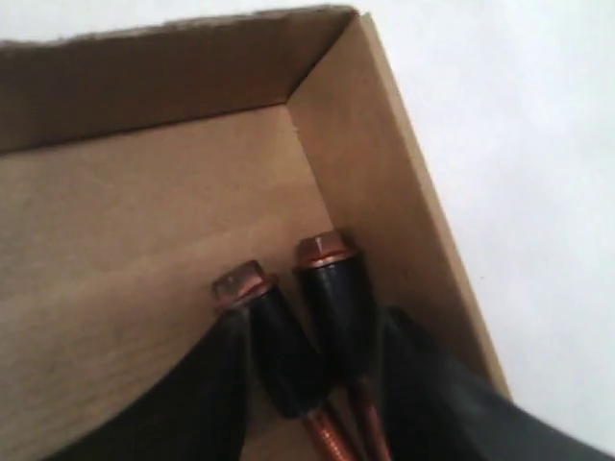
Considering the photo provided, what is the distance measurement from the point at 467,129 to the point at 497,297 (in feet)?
0.226

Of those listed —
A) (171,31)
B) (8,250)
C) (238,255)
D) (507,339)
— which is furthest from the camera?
(507,339)

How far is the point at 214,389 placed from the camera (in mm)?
82

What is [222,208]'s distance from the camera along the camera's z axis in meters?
0.151

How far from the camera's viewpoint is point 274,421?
145 mm

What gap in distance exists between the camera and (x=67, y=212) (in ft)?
0.437

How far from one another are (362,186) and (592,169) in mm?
143

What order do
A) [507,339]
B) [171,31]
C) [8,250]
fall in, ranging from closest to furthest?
1. [171,31]
2. [8,250]
3. [507,339]

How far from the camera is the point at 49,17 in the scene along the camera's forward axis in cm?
14.4

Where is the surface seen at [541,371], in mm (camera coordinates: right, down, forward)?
(92, 64, 190)

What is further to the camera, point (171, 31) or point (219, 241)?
point (219, 241)

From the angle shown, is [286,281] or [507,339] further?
[507,339]

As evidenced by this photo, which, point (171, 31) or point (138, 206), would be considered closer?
point (171, 31)

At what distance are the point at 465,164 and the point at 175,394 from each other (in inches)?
5.94

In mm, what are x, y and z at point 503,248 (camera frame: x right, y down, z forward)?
(79, 16, 194)

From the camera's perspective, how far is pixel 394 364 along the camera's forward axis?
3.89 inches

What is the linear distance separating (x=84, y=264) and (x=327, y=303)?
69mm

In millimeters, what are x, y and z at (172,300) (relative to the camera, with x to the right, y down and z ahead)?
(-40, 27, 141)

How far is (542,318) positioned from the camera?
0.195 metres

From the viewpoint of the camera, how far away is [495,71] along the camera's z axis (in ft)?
0.682

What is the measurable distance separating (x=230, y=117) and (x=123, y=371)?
0.083 m

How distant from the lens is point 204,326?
0.143 m

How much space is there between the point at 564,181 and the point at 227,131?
153 mm
